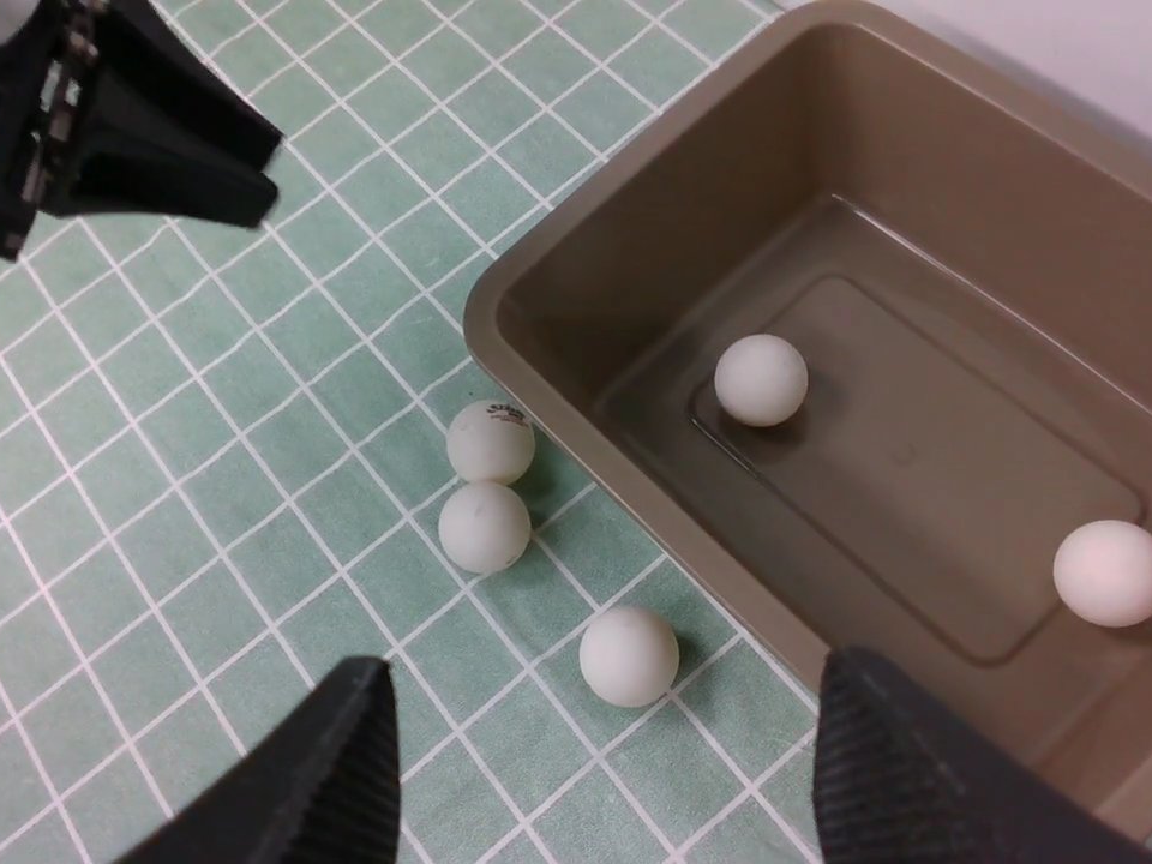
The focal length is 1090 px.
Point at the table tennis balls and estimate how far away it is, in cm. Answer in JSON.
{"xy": [759, 381], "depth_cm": 47.1}
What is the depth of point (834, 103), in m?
0.496
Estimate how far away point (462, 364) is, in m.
0.545
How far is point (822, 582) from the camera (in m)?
0.458
